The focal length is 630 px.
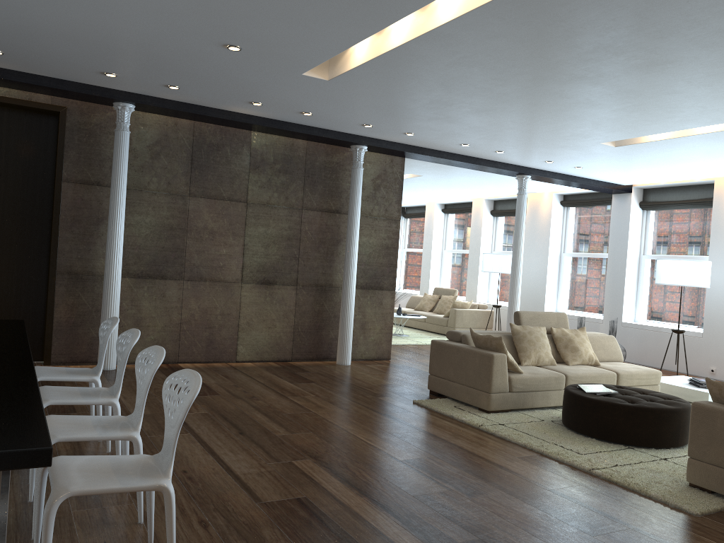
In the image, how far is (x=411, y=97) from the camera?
6091 millimetres

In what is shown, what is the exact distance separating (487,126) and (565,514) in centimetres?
462

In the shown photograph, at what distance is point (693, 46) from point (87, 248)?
608cm

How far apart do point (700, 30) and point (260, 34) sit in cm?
301

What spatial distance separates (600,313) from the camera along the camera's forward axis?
11572 mm

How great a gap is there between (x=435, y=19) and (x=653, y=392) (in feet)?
12.8

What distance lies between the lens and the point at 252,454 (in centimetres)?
425

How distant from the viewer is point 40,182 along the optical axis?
6894 millimetres

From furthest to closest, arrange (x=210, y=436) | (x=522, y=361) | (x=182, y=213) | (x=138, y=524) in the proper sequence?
(x=182, y=213), (x=522, y=361), (x=210, y=436), (x=138, y=524)

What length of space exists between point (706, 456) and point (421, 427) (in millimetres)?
2134

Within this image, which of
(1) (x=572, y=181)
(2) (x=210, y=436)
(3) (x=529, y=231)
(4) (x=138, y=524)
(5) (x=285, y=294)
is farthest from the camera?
(3) (x=529, y=231)

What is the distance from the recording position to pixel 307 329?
8308 mm

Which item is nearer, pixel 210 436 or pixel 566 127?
pixel 210 436

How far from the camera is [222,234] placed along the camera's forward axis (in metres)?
7.69

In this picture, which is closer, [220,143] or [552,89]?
[552,89]

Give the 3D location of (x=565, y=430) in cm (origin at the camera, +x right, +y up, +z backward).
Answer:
(178, -139, -547)

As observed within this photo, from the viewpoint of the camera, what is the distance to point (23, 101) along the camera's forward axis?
21.6 feet

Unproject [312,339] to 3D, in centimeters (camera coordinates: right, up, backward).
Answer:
(-65, -91, -836)

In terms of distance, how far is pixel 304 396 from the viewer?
6201mm

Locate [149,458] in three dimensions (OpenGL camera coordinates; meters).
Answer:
(-0.92, -0.81, -2.72)

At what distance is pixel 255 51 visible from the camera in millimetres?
5078

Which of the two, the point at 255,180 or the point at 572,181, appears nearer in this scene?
the point at 255,180

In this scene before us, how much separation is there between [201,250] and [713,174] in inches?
285
